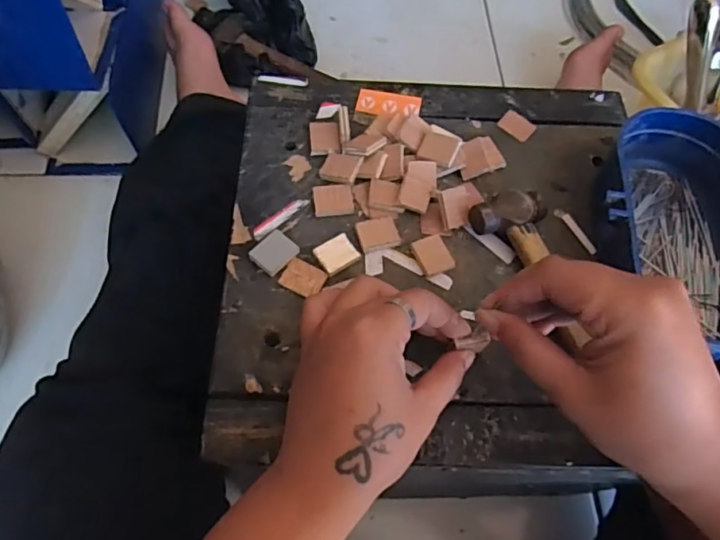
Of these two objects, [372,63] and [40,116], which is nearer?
[40,116]

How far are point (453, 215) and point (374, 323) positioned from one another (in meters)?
0.124

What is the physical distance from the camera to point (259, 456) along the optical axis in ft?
0.916

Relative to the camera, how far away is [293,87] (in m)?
0.399

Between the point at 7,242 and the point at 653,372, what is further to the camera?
the point at 7,242

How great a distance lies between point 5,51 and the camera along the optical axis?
0.460 m

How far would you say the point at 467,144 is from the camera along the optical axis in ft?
1.192

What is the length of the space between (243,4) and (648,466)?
2.248ft

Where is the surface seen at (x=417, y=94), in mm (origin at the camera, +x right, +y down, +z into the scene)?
(43, -130, 402)

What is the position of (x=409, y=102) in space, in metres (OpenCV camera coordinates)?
(0.036, -0.121, 0.394)

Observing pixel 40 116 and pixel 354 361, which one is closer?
pixel 354 361

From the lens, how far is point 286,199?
1.162 feet

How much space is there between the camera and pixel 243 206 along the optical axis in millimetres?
350

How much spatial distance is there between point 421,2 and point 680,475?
72.9 cm

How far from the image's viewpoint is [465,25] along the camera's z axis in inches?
29.64

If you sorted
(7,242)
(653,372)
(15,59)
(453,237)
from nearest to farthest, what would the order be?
(653,372) → (453,237) → (15,59) → (7,242)

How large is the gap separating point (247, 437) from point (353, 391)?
80mm

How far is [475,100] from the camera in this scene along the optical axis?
1.306ft

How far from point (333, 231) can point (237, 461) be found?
0.149m

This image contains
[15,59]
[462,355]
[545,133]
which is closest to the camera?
[462,355]

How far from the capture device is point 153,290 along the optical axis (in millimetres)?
433

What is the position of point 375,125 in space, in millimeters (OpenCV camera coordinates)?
(11, -101, 378)

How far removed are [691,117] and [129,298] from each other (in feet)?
1.361
